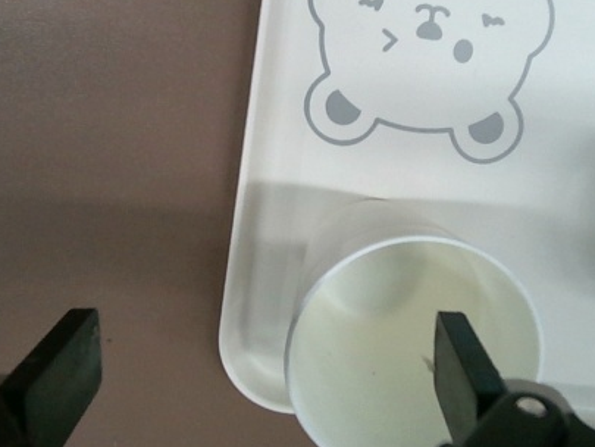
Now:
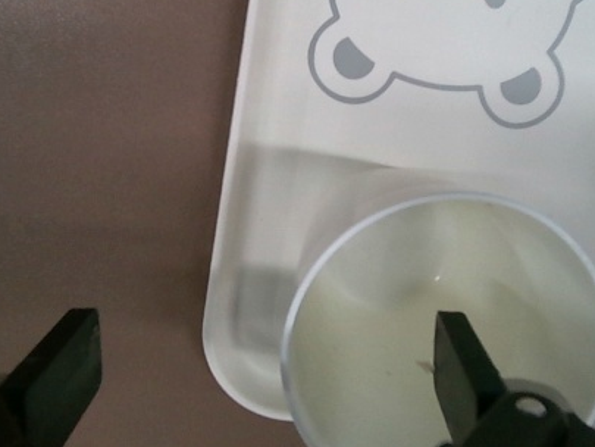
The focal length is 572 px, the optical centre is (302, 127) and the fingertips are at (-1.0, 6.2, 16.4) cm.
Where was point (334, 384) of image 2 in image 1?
[327, 383]
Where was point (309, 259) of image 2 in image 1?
[307, 281]
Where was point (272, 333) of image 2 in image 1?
[277, 339]
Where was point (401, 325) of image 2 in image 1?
[387, 332]
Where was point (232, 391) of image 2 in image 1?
[243, 388]
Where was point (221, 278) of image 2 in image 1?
[233, 293]
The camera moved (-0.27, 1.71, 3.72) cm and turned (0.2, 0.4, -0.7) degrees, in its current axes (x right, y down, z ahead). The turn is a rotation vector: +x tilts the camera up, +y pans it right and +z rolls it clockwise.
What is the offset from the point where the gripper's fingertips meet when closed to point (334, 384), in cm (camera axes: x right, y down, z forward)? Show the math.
In image 1: (327, 383)
Lens distortion: small
With the camera's turn undone = (327, 383) rotated by (-0.2, -0.4, 0.7) degrees = (320, 386)
Disparity in x = 320 - 334 = -14 px
Pixels from centre = 320 - 302 = 18 px
Depth = (focal length · move right - pixels from centre · move ahead) / disparity = (572 · (-0.27) - 18 · 3.72) / (-14) = (-154.44 - 66.96) / (-14) = -221.4 / (-14) = 15.8 cm
Right of the camera = (x - centre x) · depth / focal length = (334 - 302) · 15.8 / 572 = 0.9 cm
Down from the camera = (y - centre y) · depth / focal length = (384 - 127) · 15.8 / 572 = 7.1 cm
From the fingertips = (right, down, depth) - fingertips = (0.9, 7.1, 15.8) - (-1.0, 6.2, 16.4) = (1.9, 0.9, -0.6) cm
Would the fingertips close on that exact spot? yes
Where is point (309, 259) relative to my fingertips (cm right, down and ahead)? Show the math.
In image 1: (307, 281)
Lens distortion: small
With the camera's turn undone = (307, 281) rotated by (-0.2, -0.4, 0.7) degrees = (301, 283)
Disparity in y = 283 - 259 = 24 px
Pixels from centre = 283 - 127 = 156 px
Depth = (focal length · move down - pixels from centre · move ahead) / disparity = (572 · 1.71 - 156 · 3.72) / 24 = (978.12 - 580.32) / 24 = 397.8 / 24 = 16.6 cm
Right of the camera = (x - centre x) · depth / focal length = (309 - 302) · 16.6 / 572 = 0.2 cm
Down from the camera = (y - centre y) · depth / focal length = (259 - 127) · 16.6 / 572 = 3.8 cm
From the fingertips = (right, down, depth) - fingertips = (0.2, 3.8, 16.6) - (-1.0, 6.2, 16.4) = (1.2, -2.4, 0.2) cm
Would the fingertips close on that exact spot? no
